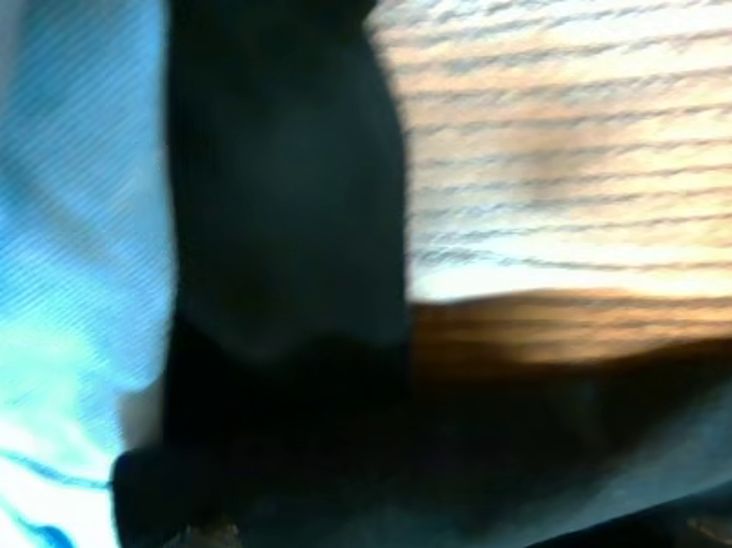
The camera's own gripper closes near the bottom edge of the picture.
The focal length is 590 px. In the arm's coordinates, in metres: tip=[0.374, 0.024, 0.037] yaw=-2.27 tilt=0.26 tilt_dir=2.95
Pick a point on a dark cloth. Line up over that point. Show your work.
Dark cloth: pixel (691, 420)
Spot straight below the gripper: (426, 350)
Error right in the picture ≈ 0.062 m
Error up in the picture ≈ -0.019 m
Picture right, in the arm's axes = (cos(yaw), sin(yaw)) = (cos(-2.27), sin(-2.27)) = (-0.644, -0.765)
Picture up, in the arm's axes = (-sin(yaw), cos(yaw)) = (0.765, -0.644)
Move = error right · picture right + error up · picture up = 0.062 · (-0.644, -0.765) + (-0.019) · (0.765, -0.644) = (-0.054, -0.035) m
Target = tip + move = (0.374, 0.024) + (-0.054, -0.035) = (0.320, -0.011) m
Distance to move = √((-0.054)² + (-0.035)²) = 0.064 m
Lined up before the move (within 0.02 m)? 0.064 ≥ 0.02, so no
